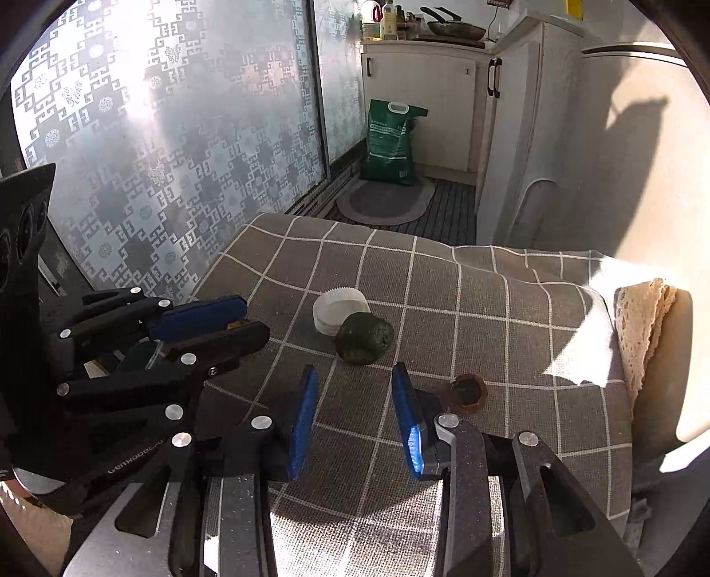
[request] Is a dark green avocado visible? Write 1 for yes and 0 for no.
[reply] 1
